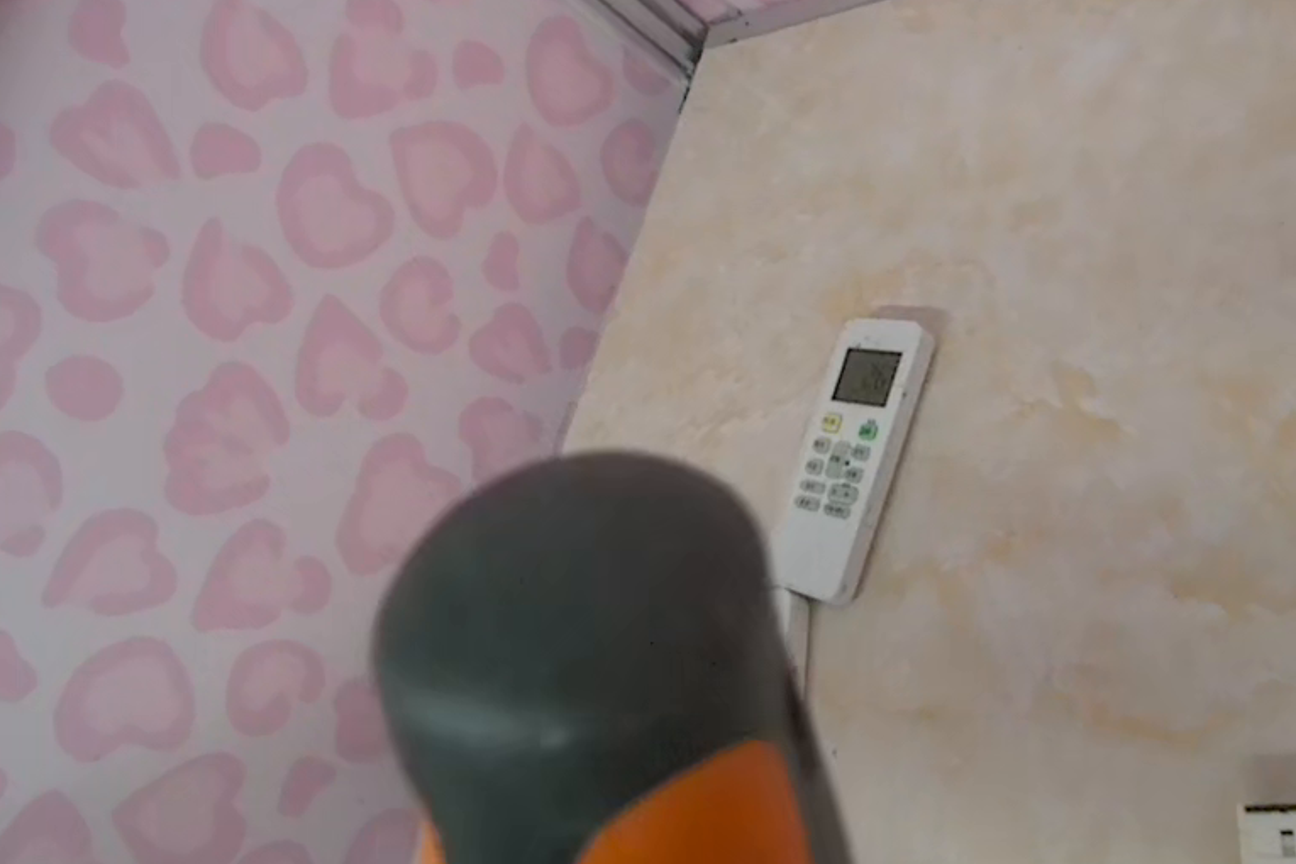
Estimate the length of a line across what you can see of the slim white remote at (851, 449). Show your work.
Real size ~ 13.1 cm
Edge pixels: (806, 596), (892, 317)
Size in pixels = sqrt((892 - 806)**2 + (596 - 317)**2) = 292 px
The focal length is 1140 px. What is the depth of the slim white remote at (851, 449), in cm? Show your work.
Distance = focal length * real size / size in pixels = 1140 * 13.1 / 292 = 51.1 cm
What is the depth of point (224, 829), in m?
0.703
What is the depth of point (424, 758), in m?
0.074
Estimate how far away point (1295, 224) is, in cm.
44.0
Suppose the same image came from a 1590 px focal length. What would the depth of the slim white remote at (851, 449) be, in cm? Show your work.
Distance = focal length * real size / size in pixels = 1590 * 13.1 / 292 = 71.3 cm
